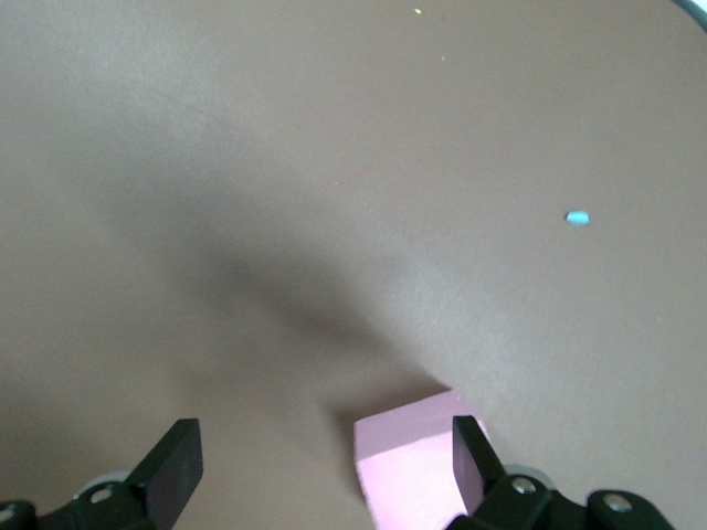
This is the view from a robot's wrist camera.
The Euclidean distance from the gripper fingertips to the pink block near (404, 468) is 5.6 cm.
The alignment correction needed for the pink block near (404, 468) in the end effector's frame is 3.3 cm right and 3.6 cm down.
